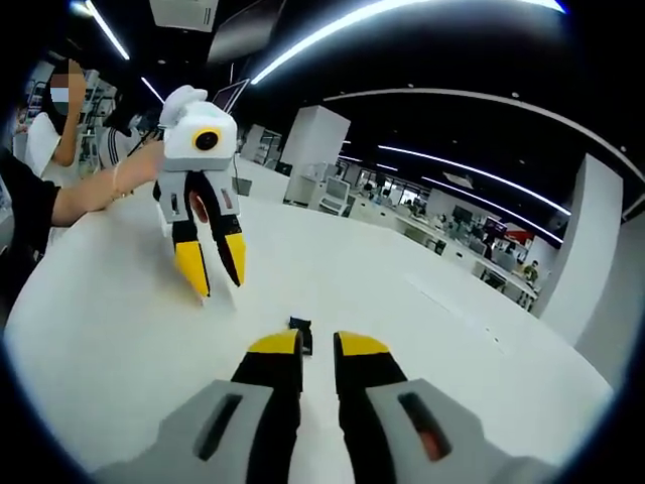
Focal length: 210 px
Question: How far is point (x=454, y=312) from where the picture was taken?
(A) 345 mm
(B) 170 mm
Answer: (A)

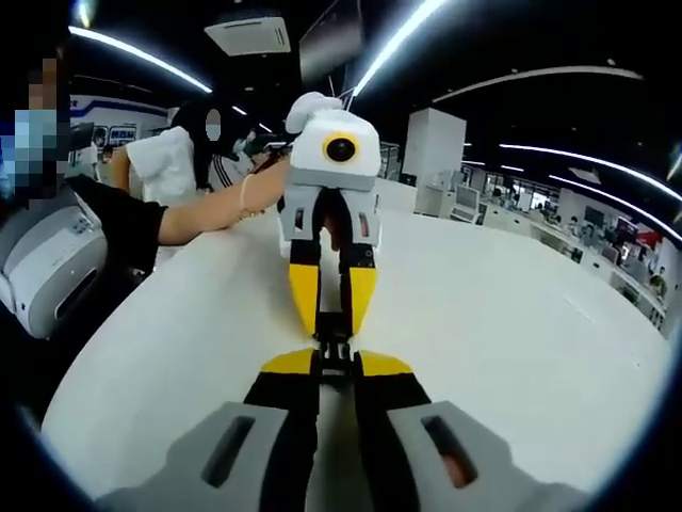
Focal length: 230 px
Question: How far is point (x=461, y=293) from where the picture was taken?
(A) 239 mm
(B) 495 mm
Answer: (A)

